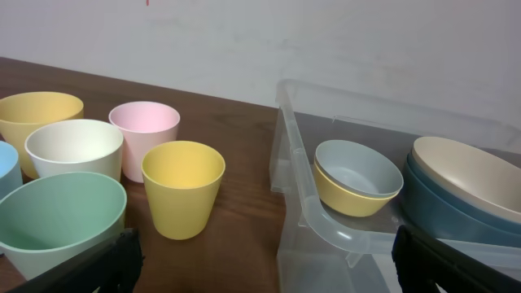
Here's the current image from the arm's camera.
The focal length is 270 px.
[request] With the blue bowl near [435, 216] as the goal, is the required motion of the yellow cup near [183, 166] to the left or to the right in the image?
[reply] right
[request] Taking the yellow bowl near [348, 203] as the fixed target, in which direction, right or left, must the blue bowl near [435, 216] travel within the frame?
[reply] left
[request] To head to the blue bowl near [435, 216], should the yellow cup near [183, 166] move down or up in the image?
[reply] down
